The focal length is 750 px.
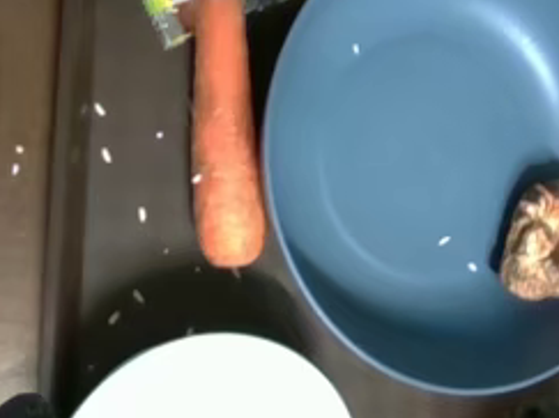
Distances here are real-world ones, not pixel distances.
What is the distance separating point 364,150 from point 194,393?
0.132 m

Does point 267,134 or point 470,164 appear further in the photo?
point 470,164

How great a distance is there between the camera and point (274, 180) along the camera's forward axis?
300 mm

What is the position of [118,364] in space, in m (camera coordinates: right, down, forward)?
(-0.065, 0.063, 0.307)

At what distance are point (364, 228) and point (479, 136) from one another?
0.077 meters

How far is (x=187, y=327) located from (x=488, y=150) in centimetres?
16.9

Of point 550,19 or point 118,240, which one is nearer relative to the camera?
point 118,240

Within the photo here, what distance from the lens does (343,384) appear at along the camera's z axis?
0.343m

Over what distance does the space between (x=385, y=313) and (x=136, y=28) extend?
166 mm

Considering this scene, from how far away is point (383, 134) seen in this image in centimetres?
34.6

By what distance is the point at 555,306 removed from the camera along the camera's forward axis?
351mm

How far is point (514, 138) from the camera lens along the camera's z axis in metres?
0.371

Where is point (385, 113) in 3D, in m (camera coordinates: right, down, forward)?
(0.049, -0.045, 0.346)

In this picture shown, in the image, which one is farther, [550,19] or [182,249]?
[550,19]

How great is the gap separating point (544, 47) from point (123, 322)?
235 millimetres

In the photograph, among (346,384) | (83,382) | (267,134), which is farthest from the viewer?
(346,384)

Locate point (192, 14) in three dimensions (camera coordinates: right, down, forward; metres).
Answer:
(-0.036, -0.081, 0.307)

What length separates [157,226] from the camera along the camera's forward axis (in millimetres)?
311

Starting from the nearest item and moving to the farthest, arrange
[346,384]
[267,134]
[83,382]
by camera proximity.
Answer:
[267,134] → [83,382] → [346,384]

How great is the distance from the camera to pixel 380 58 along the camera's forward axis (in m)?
0.344

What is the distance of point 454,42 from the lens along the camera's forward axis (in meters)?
0.356

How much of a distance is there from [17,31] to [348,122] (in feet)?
0.479

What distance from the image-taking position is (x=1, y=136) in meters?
0.291
